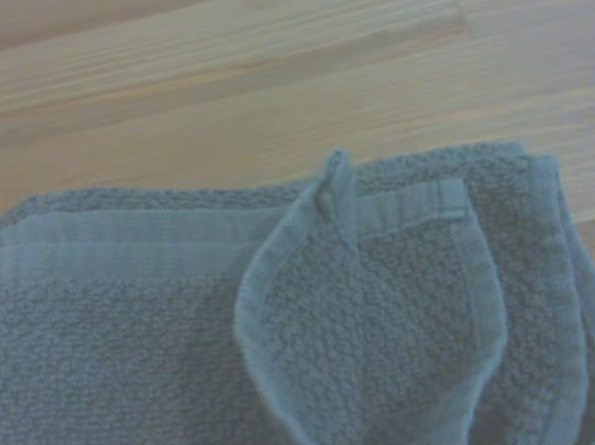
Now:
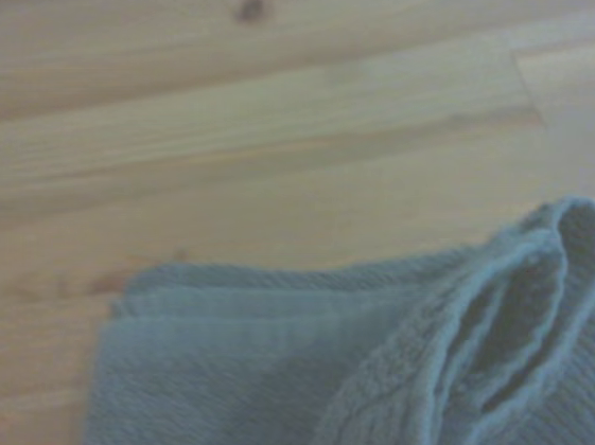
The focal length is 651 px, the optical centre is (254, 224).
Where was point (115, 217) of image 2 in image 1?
[7, 160]
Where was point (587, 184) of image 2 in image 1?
[519, 98]
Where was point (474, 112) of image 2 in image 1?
[399, 29]
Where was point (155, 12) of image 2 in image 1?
out of view
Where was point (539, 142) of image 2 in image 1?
[468, 56]
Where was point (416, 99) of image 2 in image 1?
[337, 18]
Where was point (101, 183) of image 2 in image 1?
out of view
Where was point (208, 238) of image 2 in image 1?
[109, 178]
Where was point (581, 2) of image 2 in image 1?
out of view
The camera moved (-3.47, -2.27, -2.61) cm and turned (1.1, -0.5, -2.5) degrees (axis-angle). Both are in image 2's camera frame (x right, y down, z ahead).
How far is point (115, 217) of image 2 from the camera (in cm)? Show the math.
Match in image 1: (7, 160)
Lens distortion: small
Corrected for the turn = (7, 160) rotated by (-1.1, 0.5, 2.5) degrees = (17, 162)
Disparity in x = 17 − 115 = -98 px
Pixels from centre = 17 − 254 = -237 px
Depth = (focal length × move right − pixels from centre × move ahead) / disparity = (651 × (-3.47) − (-237) × (-2.61)) / (-98) = (-2258.97 − 618.57) / (-98) = -2877.54 / (-98) = 29.4 cm
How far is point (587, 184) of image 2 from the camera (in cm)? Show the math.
Match in image 1: (519, 98)
Lens distortion: small
Corrected for the turn = (519, 98) rotated by (-1.1, 0.5, 2.5) degrees = (530, 122)
Disparity in y = 122 − 184 = -62 px
Pixels from centre = 122 − 224 = -102 px
Depth = (focal length × move down − pixels from centre × move ahead) / disparity = (651 × (-2.27) − (-102) × (-2.61)) / (-62) = (-1477.77 − 266.22) / (-62) = -1743.99 / (-62) = 28.1 cm
